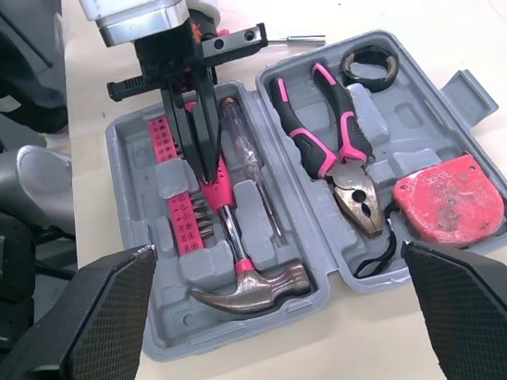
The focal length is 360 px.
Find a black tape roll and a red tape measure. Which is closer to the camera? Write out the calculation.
Black tape roll: pixel (367, 65), depth ~ 29.4 cm
Red tape measure: pixel (447, 199), depth ~ 22.3 cm
Comparison: 22.3 < 29.4
Closer to the camera: red tape measure
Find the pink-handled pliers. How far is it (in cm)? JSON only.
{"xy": [353, 139], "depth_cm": 25.1}
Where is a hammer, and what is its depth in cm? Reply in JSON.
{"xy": [249, 282], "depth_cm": 22.3}
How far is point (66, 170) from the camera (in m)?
0.422
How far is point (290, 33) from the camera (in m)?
0.354
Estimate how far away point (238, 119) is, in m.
0.279
